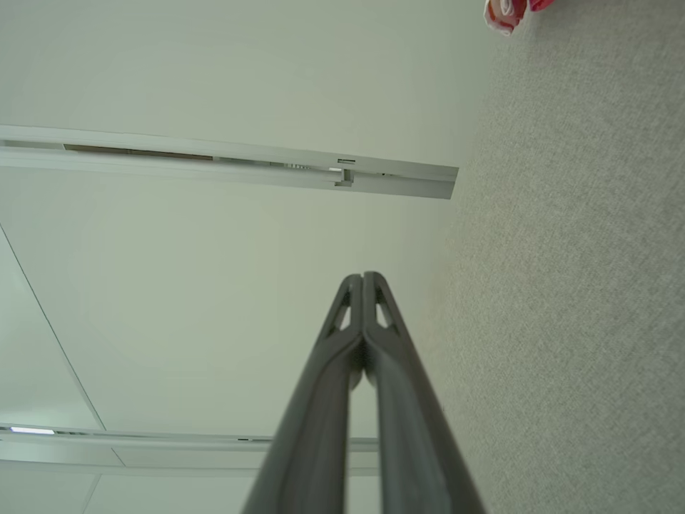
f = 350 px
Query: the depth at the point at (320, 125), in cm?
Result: ~67 cm.
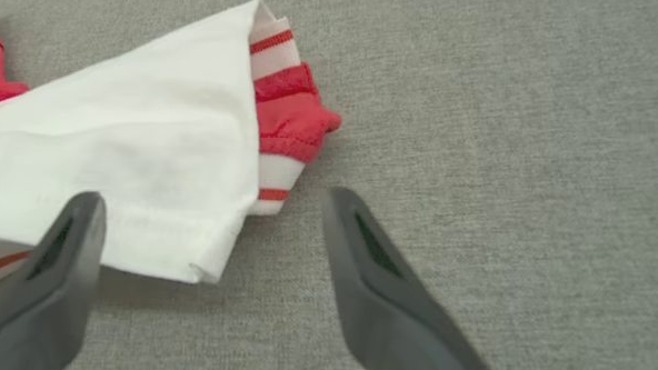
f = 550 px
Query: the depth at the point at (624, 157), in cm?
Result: ~18 cm.
